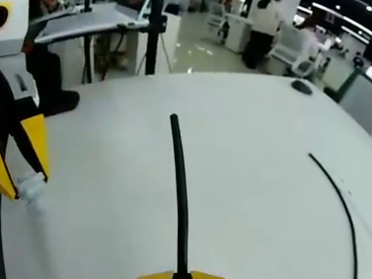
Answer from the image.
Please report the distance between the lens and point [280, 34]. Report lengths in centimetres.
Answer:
Roughly 244.9 cm.
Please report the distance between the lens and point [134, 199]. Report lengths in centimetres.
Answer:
Roughly 25.3 cm.
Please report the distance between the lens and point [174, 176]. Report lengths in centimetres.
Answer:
Roughly 29.4 cm.
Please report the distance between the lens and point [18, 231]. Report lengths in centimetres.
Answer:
Roughly 17.6 cm.
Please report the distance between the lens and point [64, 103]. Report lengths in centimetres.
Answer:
Roughly 36.4 cm.
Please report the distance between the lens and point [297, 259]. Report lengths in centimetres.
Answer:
Roughly 22.1 cm.
